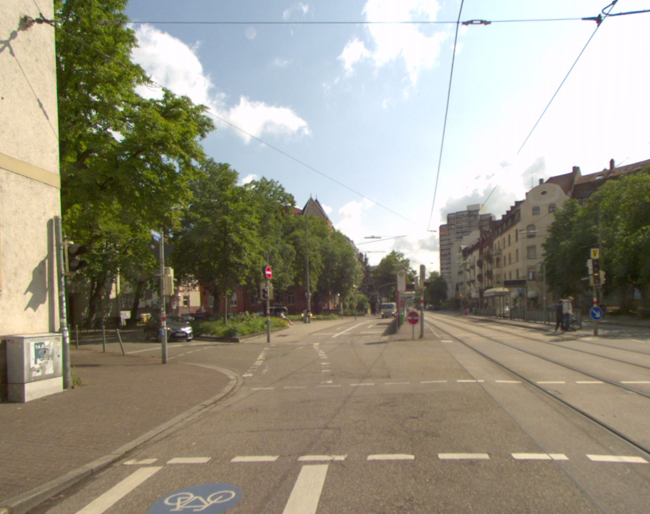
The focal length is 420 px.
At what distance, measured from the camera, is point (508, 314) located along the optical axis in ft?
119

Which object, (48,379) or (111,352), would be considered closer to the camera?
(48,379)

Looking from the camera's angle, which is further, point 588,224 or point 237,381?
point 588,224

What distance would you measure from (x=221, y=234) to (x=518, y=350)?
2522 centimetres

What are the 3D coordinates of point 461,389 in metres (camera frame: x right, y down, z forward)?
(2.61, 2.49, 7.59)

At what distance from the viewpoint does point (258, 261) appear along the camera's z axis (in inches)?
1152

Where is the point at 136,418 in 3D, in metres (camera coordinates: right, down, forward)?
(-3.05, 2.64, 6.84)

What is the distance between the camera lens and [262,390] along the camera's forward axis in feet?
29.9

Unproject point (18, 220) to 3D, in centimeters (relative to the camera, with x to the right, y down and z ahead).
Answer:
(-527, -58, 790)

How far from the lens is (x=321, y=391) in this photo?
849cm

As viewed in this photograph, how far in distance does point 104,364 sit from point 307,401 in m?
9.48

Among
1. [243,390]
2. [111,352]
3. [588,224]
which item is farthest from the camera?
[588,224]

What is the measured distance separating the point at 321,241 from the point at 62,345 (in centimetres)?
4907

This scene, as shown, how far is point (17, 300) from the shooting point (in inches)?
302

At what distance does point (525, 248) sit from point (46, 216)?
2766 inches

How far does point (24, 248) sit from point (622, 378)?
38.6 ft

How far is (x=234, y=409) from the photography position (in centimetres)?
749

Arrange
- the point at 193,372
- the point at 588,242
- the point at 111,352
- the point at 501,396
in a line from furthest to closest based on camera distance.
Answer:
1. the point at 588,242
2. the point at 111,352
3. the point at 193,372
4. the point at 501,396

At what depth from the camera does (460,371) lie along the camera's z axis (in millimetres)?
9618

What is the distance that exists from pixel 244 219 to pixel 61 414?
76.9 ft

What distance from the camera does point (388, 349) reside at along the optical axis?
15273 millimetres

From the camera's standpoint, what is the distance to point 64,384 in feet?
26.6

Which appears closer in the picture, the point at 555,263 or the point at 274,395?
the point at 274,395
